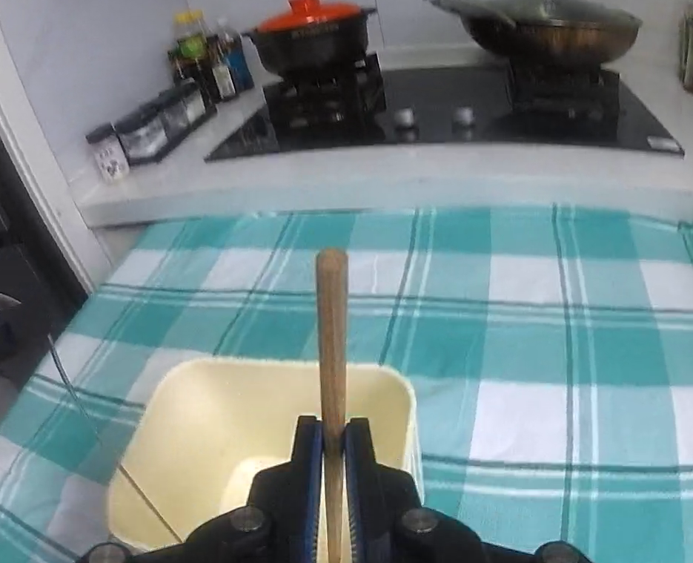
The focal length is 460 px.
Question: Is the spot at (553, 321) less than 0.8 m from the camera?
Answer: Yes.

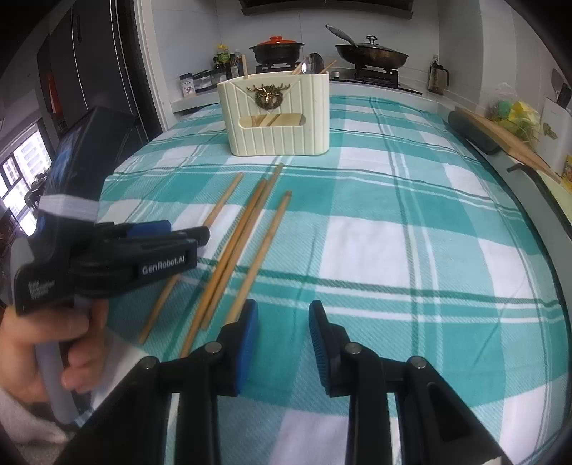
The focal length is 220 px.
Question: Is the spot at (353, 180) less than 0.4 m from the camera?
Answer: Yes.

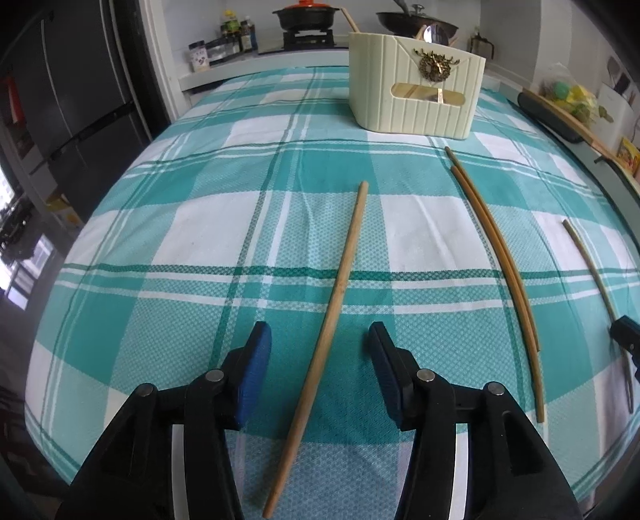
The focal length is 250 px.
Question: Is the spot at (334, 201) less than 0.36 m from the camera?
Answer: Yes.

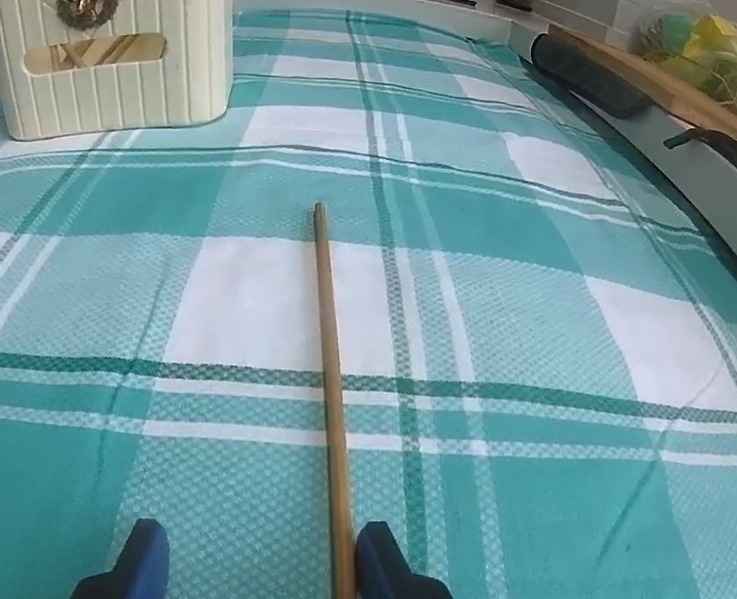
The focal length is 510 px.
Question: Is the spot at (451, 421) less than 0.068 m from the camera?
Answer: No.

